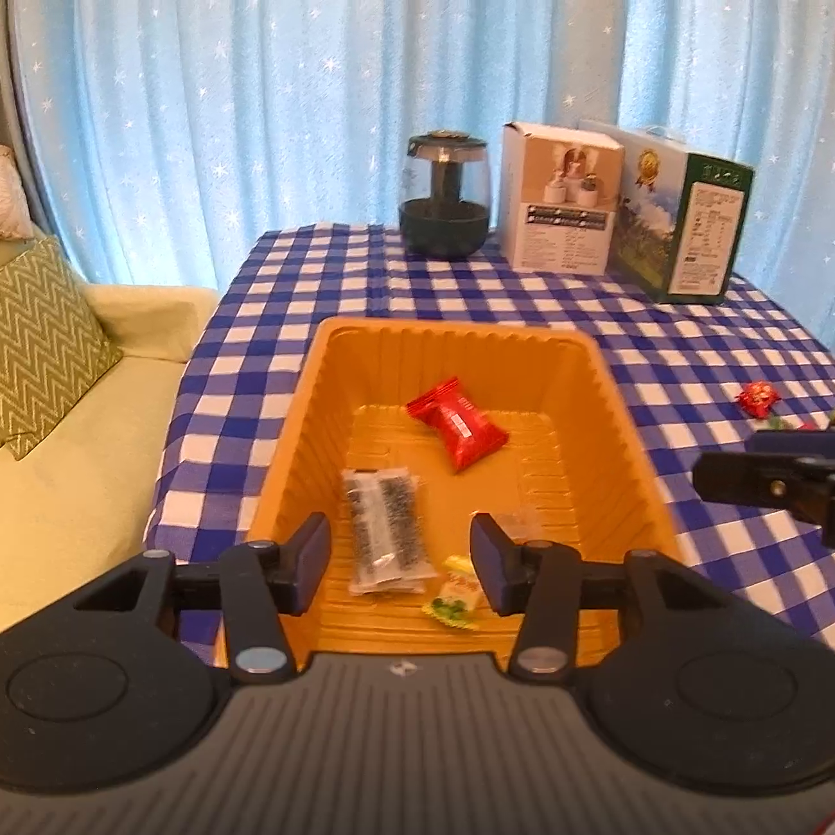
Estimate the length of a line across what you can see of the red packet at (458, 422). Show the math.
True size ≈ 6.2 cm
Opposite edges: (430, 389), (485, 455)
Size in pixels = √((485 - 430)² + (455 - 389)²) = 86 px
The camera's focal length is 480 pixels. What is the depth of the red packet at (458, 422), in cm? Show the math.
Depth = focal length · true size / size in pixels = 480 · 6.2 / 86 = 34.6 cm
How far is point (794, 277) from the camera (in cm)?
74.7
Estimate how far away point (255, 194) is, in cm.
90.5
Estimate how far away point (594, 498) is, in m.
0.281
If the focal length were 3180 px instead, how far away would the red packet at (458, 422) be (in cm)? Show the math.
Depth = focal length · true size / size in pixels = 3180 · 6.2 / 86 = 229.3 cm
